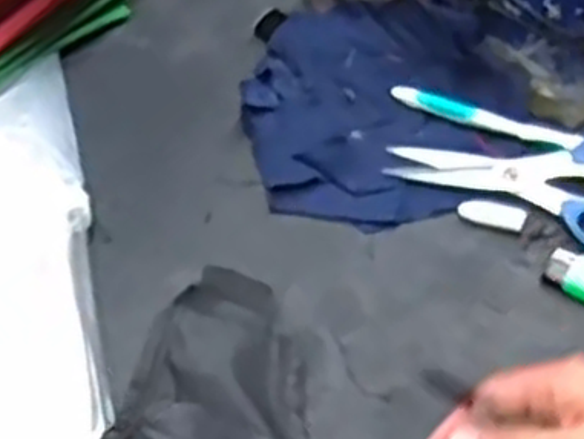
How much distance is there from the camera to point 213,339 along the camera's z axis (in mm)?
517

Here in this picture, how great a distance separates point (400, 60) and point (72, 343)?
24.9 cm

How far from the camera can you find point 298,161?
1.979 feet

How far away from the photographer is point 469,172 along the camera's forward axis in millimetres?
583

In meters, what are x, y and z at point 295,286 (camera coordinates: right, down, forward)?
(0.002, 0.035, 0.562)

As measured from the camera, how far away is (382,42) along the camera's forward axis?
63.7cm

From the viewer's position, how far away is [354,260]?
56.7 cm

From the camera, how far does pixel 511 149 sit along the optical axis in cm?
59.4

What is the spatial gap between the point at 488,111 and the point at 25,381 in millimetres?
291

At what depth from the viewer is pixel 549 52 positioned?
22.92 inches

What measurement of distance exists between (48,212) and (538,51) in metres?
0.288

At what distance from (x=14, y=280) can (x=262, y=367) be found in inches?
5.91

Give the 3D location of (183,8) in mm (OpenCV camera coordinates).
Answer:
(-72, -141, 705)

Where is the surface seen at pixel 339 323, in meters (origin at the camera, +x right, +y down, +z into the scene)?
(0.025, 0.053, 0.545)

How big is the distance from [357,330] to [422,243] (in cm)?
6.4

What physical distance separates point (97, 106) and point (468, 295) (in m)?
0.260

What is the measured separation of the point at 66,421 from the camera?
0.523m

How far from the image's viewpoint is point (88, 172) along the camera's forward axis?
618 millimetres
